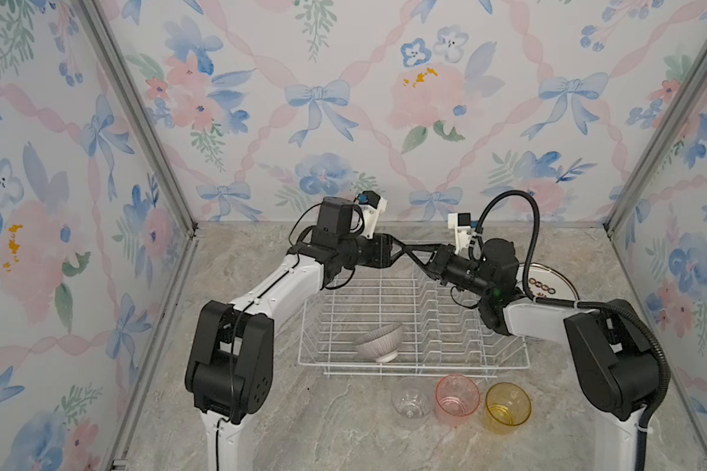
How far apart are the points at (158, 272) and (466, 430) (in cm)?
83.4
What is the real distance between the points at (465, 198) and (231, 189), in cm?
62.8
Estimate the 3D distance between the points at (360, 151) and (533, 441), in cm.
75.3
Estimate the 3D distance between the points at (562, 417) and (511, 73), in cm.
72.4
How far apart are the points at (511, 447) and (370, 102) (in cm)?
78.1
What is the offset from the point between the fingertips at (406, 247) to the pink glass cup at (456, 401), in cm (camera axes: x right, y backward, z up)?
10.2, 0.9, -31.6
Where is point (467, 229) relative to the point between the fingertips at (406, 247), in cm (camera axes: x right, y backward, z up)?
12.0, 3.4, 3.4
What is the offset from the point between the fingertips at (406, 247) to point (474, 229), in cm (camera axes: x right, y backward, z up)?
13.4, 3.3, 3.4
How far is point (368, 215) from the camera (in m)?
0.86
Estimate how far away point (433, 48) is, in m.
0.90
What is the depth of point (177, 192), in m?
1.16
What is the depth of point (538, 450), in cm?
85.5
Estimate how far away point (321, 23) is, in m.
0.87
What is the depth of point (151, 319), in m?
1.08
